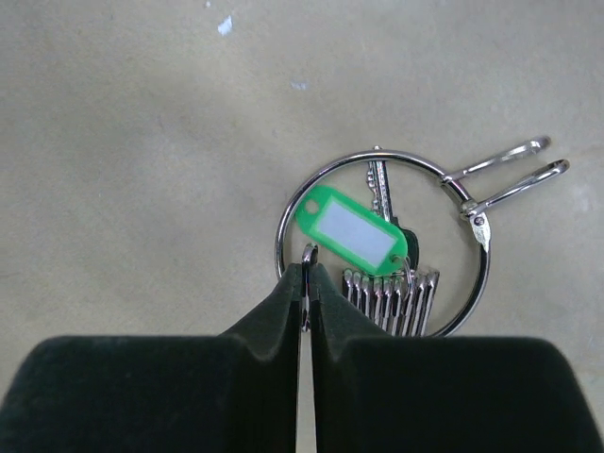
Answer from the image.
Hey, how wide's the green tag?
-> 2.2 centimeters
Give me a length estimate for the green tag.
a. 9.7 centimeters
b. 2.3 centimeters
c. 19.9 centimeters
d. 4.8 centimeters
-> d. 4.8 centimeters
